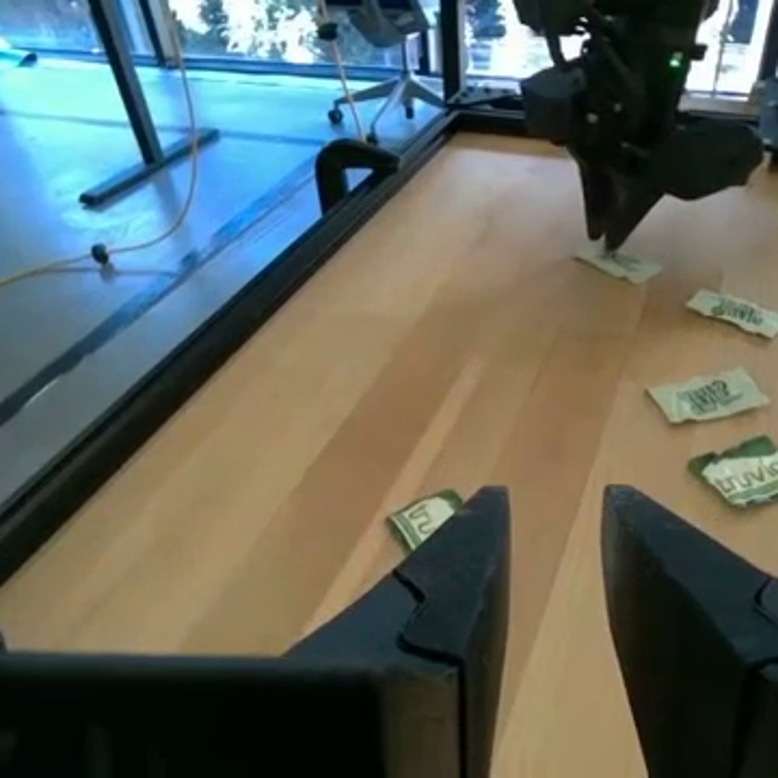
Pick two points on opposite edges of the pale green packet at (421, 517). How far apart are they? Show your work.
Real size ~ 3.6 cm
Edge pixels: (397, 535), (455, 493)
Apparent size = sqrt((455 - 397)**2 + (535 - 493)**2) = 72 px
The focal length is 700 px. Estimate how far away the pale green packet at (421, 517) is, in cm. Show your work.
Depth = focal length * real size / apparent size = 700 * 3.6 / 72 = 35.0 cm
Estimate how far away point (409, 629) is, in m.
0.062
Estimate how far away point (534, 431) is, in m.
0.388
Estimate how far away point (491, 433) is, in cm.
38.8
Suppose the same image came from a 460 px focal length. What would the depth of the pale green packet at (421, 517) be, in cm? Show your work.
Depth = focal length * real size / apparent size = 460 * 3.6 / 72 = 23.0 cm
